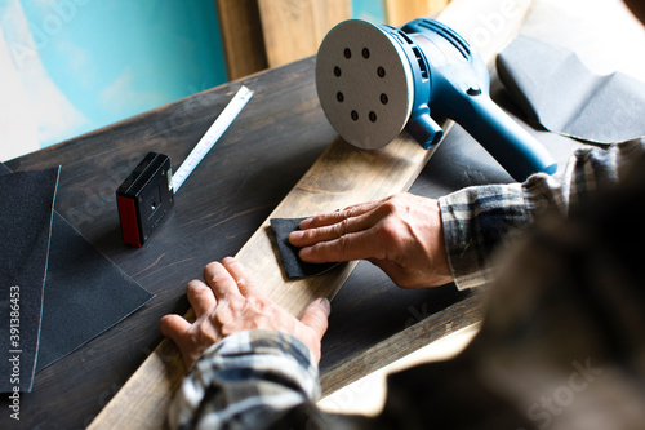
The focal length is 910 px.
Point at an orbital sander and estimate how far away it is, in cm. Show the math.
Location: (417, 91)
Edge pixels: (319, 49), (556, 165)
Size in the image = sqrt((556 - 319)^2 + (165 - 49)^2) = 264 px
True size ≈ 25.9 cm
Depth = focal length * true size / size in the image = 910 * 25.9 / 264 = 89.3 cm
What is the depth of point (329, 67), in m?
0.91
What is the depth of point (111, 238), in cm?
85.1
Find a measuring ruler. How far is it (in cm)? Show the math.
Location: (160, 181)
Edge pixels: (121, 233), (249, 89)
Size in the image = sqrt((249 - 121)^2 + (233 - 89)^2) = 193 px
True size ≈ 17.5 cm
Depth = focal length * true size / size in the image = 910 * 17.5 / 193 = 82.5 cm
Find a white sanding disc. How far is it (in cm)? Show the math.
Location: (364, 84)
Edge pixels: (348, 21), (379, 146)
Size in the image = sqrt((379 - 348)^2 + (146 - 21)^2) = 129 px
True size ≈ 12.5 cm
Depth = focal length * true size / size in the image = 910 * 12.5 / 129 = 88.2 cm
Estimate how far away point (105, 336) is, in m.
0.77
